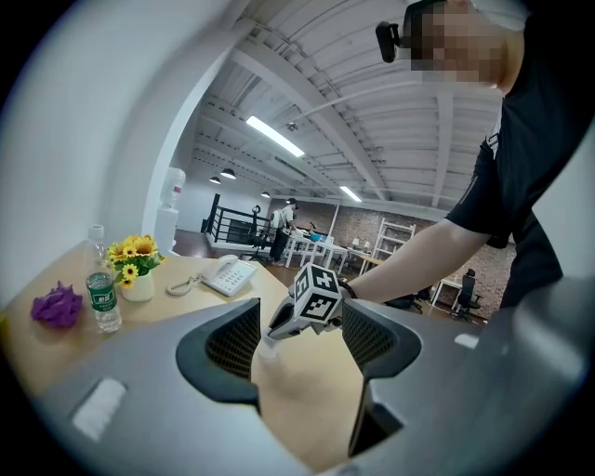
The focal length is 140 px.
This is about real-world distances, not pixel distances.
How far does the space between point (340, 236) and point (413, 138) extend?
3.800 meters

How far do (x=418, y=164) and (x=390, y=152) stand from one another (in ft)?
2.181

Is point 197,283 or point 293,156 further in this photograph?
point 293,156

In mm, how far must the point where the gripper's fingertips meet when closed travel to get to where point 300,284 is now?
148

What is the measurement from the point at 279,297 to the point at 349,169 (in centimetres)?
397.9

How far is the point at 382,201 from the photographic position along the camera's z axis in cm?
424.1

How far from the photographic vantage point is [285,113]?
6.995ft

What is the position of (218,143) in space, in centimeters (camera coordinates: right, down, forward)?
(-258.3, -297.6, 371.8)

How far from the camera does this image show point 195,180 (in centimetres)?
435.2

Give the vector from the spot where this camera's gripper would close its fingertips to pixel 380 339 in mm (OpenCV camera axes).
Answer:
(30, -5, -59)

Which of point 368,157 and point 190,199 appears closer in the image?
point 368,157

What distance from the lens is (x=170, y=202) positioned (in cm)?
123.4

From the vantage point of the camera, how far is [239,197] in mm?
5226

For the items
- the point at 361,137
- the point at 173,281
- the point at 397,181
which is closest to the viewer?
the point at 173,281

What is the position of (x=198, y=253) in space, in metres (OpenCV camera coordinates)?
(-1.994, 0.359, 2.442)

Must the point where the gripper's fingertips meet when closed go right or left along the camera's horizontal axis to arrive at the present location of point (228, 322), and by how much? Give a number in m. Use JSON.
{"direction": "left", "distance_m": 0.040}

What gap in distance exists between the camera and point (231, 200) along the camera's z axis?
516.0 centimetres

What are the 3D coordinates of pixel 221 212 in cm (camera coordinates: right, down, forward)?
(-181.7, -54.2, 305.5)

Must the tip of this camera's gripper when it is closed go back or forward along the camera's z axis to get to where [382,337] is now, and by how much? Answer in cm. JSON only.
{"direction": "back", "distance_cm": 6.0}

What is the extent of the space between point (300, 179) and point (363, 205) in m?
2.435

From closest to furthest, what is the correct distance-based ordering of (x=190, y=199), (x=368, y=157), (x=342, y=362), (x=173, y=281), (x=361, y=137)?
(x=342, y=362) < (x=173, y=281) < (x=361, y=137) < (x=368, y=157) < (x=190, y=199)

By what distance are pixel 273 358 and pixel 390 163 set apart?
370.6 cm

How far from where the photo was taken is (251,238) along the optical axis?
8.795 ft

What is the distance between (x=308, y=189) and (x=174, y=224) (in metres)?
4.786

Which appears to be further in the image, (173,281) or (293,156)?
(293,156)

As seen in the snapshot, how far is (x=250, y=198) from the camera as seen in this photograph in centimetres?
526.1

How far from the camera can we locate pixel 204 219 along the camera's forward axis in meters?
4.602
